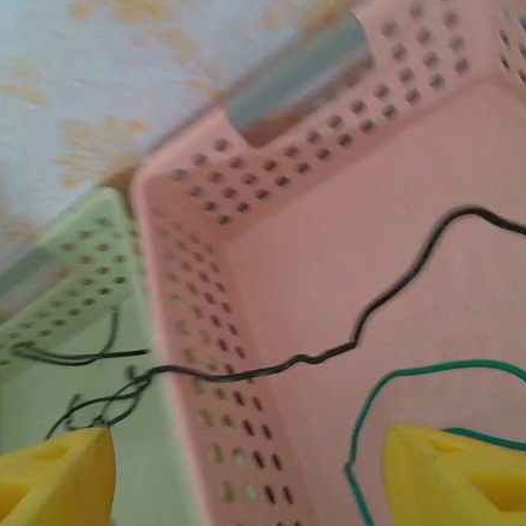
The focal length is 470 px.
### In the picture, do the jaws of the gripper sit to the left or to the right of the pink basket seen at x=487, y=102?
left

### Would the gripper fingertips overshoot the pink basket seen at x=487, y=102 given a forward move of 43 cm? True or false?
true

